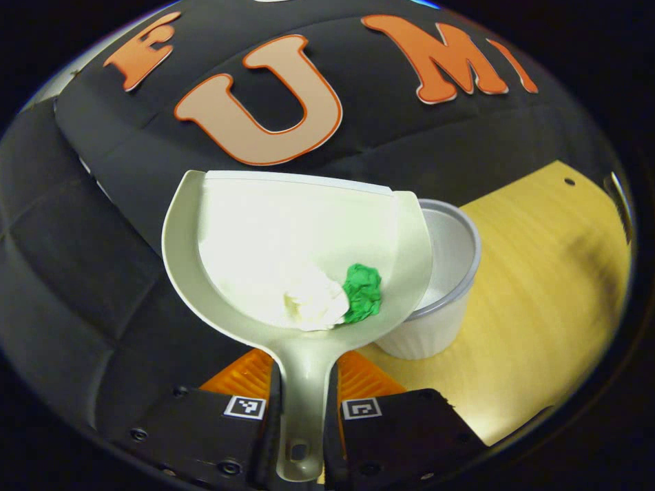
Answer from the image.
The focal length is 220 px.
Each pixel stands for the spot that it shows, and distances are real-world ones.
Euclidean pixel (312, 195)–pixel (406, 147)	25.9 centimeters
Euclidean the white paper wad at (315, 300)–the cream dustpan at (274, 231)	6.3 centimeters
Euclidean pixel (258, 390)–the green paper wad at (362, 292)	10.5 centimeters
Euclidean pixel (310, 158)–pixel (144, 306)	55.1 centimeters
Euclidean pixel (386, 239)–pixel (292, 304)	9.3 centimeters
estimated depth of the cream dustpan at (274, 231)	15.5 centimeters
